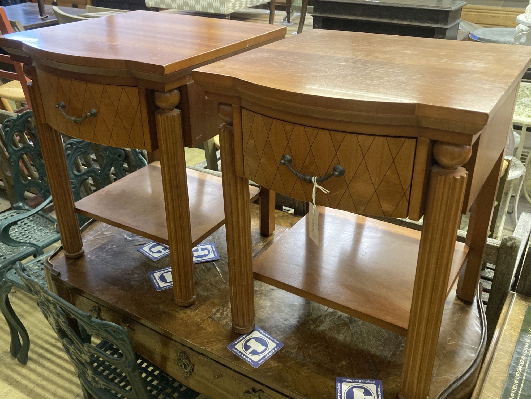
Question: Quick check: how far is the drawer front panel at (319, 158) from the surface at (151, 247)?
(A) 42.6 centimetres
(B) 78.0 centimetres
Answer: (B) 78.0 centimetres

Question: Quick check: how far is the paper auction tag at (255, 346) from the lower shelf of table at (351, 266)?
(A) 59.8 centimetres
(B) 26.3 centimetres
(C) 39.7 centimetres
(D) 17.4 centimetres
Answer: (B) 26.3 centimetres

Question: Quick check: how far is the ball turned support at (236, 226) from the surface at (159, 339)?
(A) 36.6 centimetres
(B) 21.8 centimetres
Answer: (A) 36.6 centimetres

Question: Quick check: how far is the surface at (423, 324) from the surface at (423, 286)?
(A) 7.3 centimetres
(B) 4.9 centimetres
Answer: (A) 7.3 centimetres

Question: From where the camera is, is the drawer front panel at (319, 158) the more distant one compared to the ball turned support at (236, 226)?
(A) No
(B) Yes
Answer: (A) No

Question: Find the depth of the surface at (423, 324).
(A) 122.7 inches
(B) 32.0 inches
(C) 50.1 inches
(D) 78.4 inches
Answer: (C) 50.1 inches

